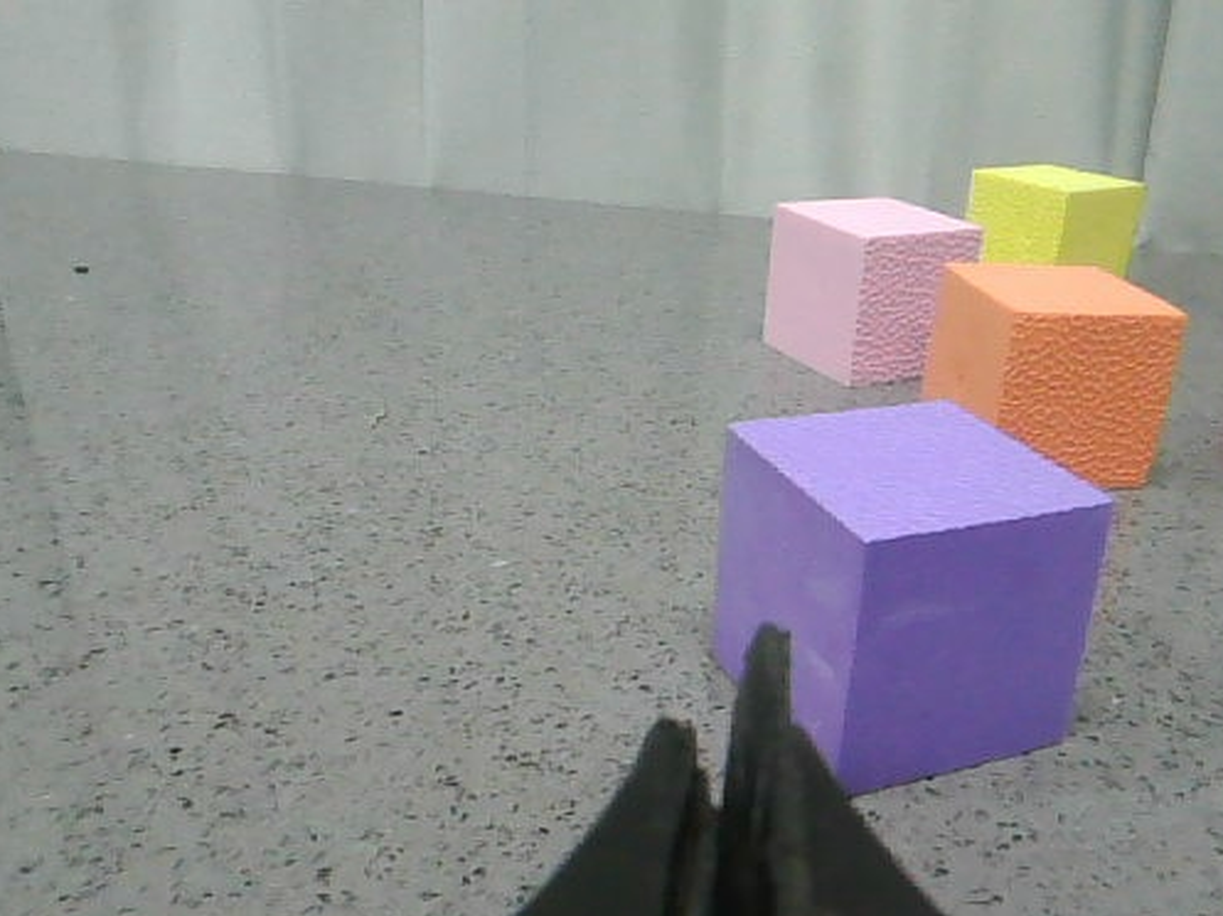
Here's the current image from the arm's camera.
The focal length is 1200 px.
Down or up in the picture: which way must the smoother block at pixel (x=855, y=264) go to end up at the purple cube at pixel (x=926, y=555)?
down
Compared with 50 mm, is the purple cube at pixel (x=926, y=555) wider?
Yes
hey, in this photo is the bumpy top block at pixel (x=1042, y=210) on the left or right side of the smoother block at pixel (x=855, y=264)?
right
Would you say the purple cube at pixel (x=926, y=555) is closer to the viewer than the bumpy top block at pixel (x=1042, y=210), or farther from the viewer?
closer
